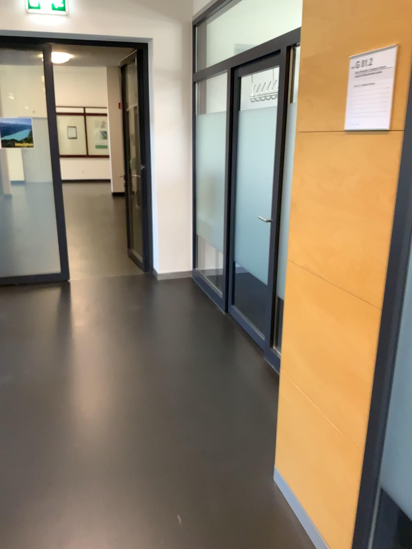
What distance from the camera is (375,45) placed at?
4.18ft

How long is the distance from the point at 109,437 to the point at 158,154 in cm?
320

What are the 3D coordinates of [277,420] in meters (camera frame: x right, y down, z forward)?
(0.33, 0.69, 2.09)

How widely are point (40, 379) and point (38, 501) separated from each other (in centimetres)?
111

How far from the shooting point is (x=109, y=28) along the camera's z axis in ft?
14.2

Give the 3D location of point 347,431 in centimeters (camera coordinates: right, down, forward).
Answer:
(48, 55, 155)

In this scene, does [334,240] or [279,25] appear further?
[279,25]

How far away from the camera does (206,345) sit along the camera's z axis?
356cm

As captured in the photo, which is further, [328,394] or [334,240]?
[328,394]

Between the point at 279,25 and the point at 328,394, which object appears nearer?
the point at 328,394

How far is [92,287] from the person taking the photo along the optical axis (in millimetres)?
4809

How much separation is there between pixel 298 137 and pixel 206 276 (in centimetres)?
334

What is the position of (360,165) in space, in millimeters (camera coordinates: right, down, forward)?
(462, -307, 1370)

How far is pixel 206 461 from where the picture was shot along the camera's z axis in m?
2.29

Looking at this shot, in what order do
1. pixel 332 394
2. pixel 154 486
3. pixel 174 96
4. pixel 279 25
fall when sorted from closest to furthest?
pixel 332 394 < pixel 154 486 < pixel 279 25 < pixel 174 96

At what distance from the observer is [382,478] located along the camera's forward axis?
1441 mm

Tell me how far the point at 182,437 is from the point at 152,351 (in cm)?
105

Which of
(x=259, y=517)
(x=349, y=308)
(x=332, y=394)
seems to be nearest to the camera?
(x=349, y=308)

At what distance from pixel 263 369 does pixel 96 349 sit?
126 cm

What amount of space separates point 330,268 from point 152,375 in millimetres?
1871

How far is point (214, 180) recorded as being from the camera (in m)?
4.94

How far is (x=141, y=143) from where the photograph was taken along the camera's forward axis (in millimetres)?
4895

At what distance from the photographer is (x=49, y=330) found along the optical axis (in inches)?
149
